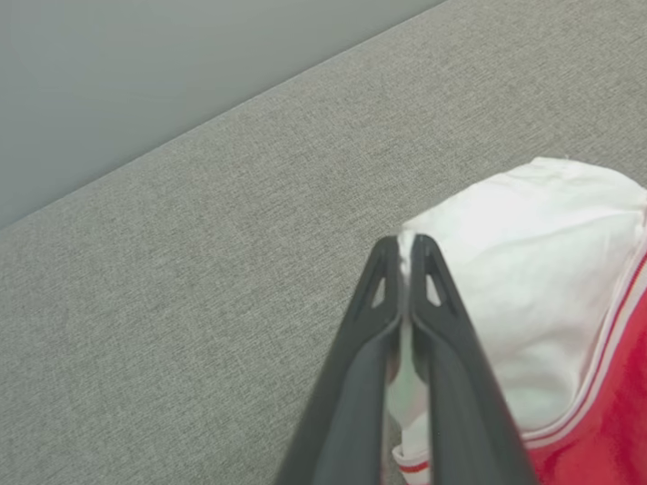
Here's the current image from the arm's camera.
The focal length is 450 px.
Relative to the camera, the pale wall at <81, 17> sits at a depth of 14.2 inches.
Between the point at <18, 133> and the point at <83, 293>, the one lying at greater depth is the point at <18, 133>.
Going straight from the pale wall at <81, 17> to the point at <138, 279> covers 10.2 inches.
